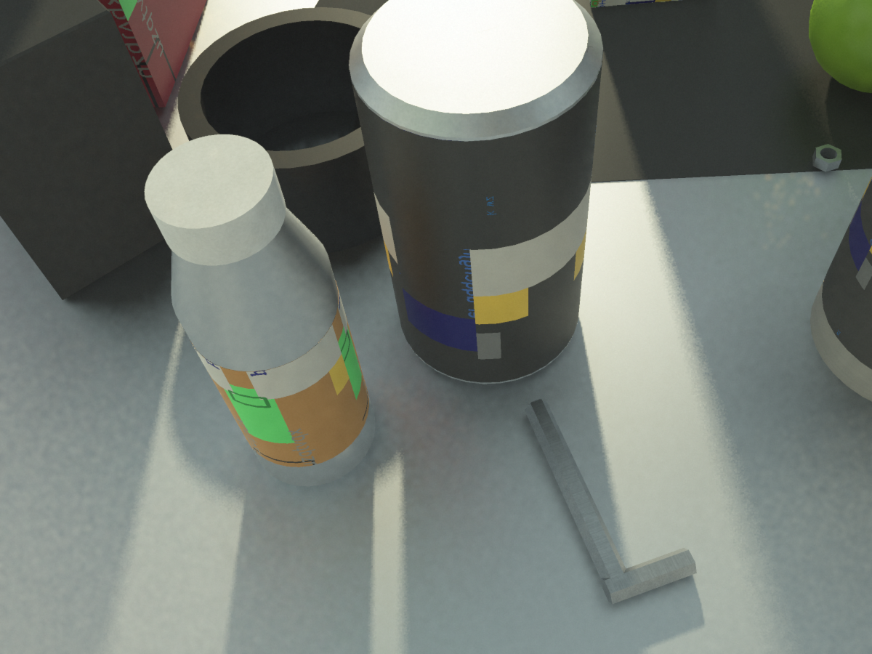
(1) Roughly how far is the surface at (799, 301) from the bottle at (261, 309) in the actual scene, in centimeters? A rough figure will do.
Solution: 20 cm
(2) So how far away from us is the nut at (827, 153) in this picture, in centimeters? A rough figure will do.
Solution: 35 cm
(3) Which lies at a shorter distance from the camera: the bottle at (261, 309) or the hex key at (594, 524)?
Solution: The bottle
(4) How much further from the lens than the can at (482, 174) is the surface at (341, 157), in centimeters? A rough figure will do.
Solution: 9 cm
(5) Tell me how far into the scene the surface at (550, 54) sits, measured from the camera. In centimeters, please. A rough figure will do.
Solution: 21 cm
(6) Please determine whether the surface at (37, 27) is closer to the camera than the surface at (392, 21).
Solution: No
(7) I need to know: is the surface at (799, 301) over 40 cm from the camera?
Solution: No
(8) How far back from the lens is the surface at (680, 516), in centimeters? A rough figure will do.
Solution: 27 cm
